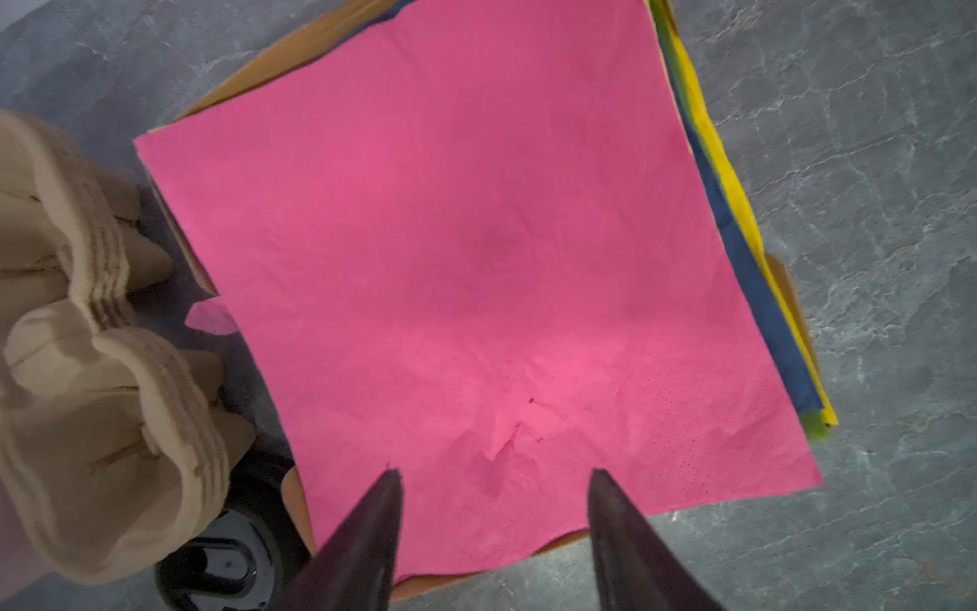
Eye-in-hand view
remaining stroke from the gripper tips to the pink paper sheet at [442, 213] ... 7.3 centimetres
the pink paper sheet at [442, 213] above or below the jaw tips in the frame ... above
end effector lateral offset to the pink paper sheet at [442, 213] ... 2.0 centimetres to the left
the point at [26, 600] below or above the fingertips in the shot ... below
